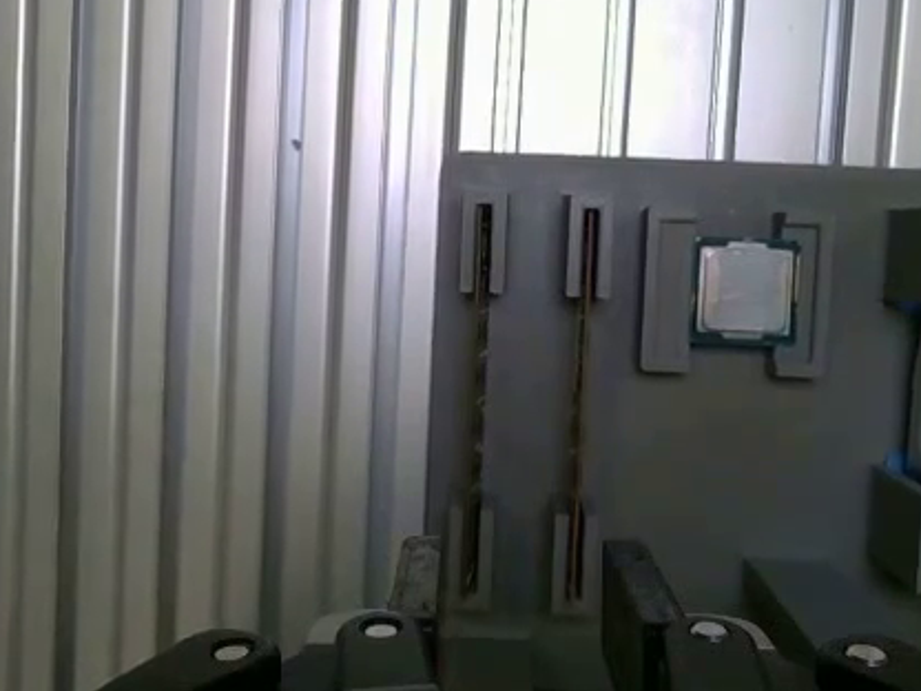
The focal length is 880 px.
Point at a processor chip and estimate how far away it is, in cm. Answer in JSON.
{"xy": [747, 293], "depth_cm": 30.2}
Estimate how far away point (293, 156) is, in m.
0.32
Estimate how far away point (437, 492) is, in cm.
32.4
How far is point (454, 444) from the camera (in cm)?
32.2
